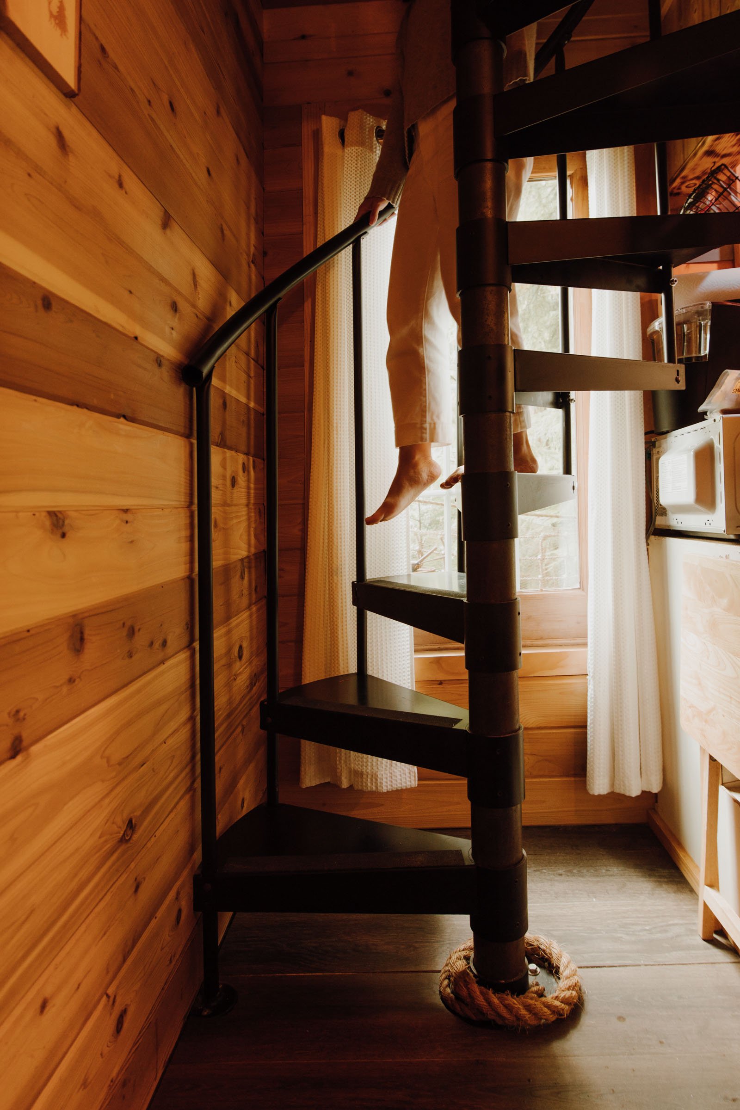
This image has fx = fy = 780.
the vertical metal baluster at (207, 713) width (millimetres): 24
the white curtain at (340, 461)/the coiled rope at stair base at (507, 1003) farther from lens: white curtain
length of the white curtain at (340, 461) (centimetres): 167
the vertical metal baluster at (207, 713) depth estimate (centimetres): 139
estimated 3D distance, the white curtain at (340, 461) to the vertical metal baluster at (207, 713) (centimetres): 78
